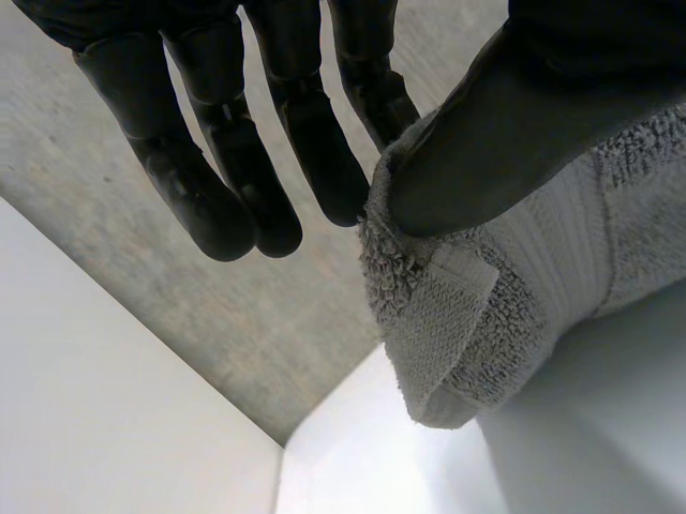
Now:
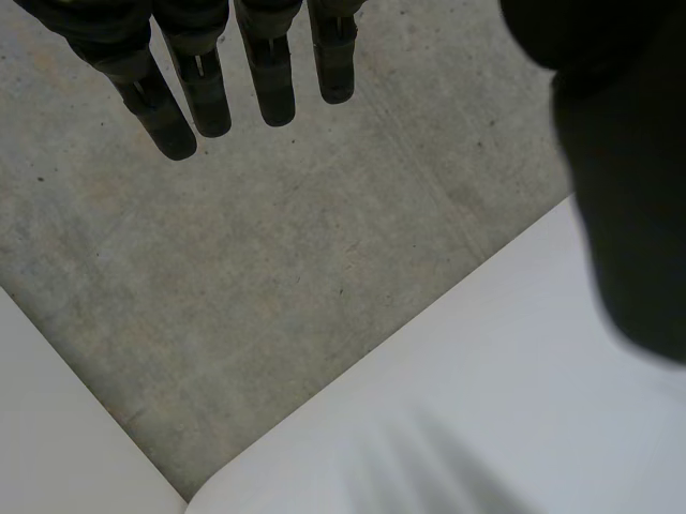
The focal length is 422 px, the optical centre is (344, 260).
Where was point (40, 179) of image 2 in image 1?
[105, 178]
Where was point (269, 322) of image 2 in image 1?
[330, 279]
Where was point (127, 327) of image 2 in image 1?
[204, 301]
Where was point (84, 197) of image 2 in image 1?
[146, 190]
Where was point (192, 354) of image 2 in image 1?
[265, 318]
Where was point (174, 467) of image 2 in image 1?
[266, 418]
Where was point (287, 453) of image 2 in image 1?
[366, 391]
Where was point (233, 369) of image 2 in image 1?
[304, 326]
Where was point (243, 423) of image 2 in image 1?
[321, 373]
